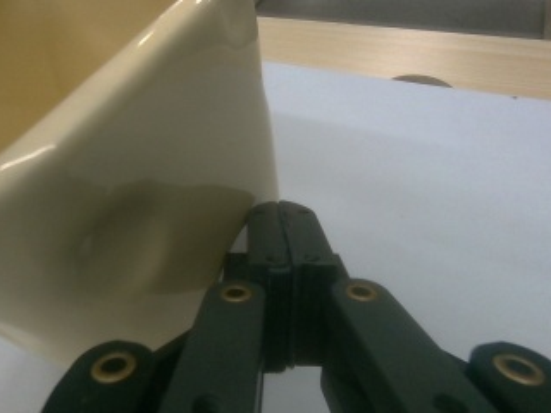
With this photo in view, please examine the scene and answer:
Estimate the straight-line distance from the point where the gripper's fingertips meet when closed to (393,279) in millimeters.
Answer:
62

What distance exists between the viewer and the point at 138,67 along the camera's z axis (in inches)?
2.56

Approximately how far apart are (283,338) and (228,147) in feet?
0.15

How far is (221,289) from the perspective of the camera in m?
0.07

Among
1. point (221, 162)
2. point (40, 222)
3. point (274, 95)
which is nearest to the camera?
point (40, 222)

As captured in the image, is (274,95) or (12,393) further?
(274,95)

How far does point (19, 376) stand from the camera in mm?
135

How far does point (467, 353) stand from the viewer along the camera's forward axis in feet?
0.43

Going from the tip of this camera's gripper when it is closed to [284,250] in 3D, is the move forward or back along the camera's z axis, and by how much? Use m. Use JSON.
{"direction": "back", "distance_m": 0.029}

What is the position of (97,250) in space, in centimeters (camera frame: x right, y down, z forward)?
(-3.5, 0.9, 7.1)

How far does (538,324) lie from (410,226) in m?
0.05

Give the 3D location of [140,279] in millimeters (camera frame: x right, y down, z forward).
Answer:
(-31, 17, 83)

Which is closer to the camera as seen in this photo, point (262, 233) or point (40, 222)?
point (40, 222)

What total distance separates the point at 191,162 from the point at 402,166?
130 mm

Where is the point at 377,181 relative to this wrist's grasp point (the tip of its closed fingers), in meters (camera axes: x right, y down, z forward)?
(0.049, -0.018, 0.068)

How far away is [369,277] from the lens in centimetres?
15.0

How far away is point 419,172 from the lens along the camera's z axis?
0.18m

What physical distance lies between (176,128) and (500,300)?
130mm

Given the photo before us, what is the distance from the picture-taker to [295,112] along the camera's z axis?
0.22 metres

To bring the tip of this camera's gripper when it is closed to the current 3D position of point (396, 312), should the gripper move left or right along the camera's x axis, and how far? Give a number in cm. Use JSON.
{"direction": "right", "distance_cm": 2.2}

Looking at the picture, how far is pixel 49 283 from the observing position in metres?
0.07

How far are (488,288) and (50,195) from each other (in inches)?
5.80

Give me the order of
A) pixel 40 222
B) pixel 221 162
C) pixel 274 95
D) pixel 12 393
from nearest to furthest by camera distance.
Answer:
pixel 40 222 < pixel 221 162 < pixel 12 393 < pixel 274 95

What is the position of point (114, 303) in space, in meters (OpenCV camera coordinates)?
(-0.036, 0.021, 0.080)

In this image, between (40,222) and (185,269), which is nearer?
(40,222)

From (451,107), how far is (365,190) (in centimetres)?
7.6

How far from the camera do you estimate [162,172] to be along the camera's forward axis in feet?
0.25
